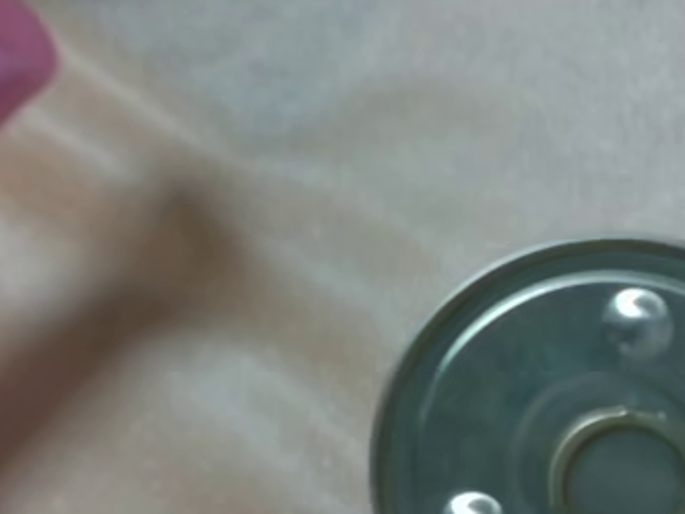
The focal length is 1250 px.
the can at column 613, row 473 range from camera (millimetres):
168
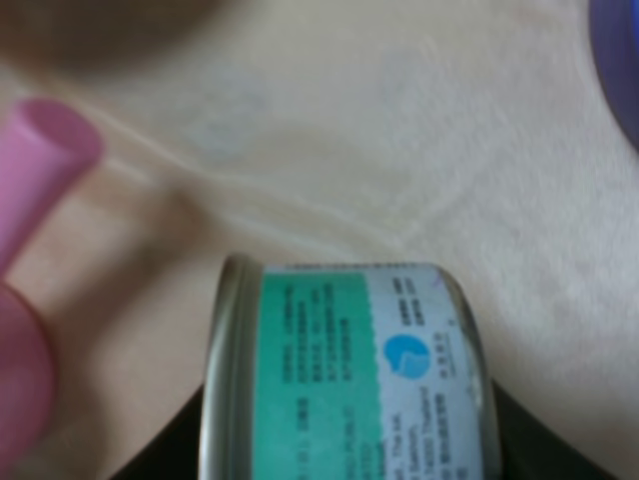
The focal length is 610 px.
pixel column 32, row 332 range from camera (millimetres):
206
